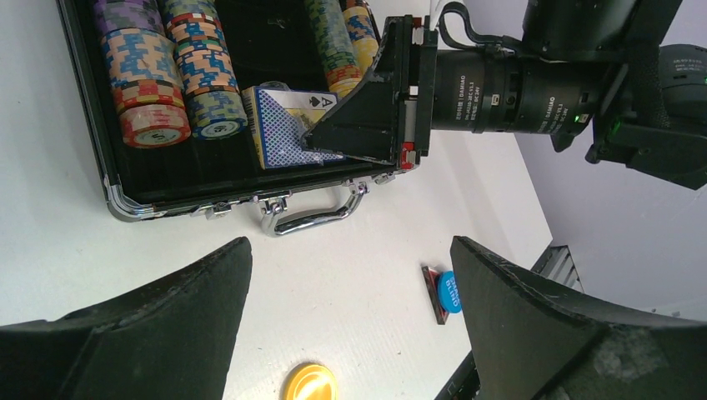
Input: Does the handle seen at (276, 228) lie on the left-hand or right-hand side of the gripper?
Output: left
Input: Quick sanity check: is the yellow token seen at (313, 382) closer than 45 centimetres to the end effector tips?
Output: yes
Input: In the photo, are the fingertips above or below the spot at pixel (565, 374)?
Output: above
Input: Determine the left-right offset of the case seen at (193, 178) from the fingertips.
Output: left 10.9 centimetres
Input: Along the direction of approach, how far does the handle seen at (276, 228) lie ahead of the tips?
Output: about 9.1 centimetres
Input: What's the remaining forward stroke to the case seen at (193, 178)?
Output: about 8.6 centimetres
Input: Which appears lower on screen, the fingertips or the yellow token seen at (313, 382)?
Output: the yellow token seen at (313, 382)
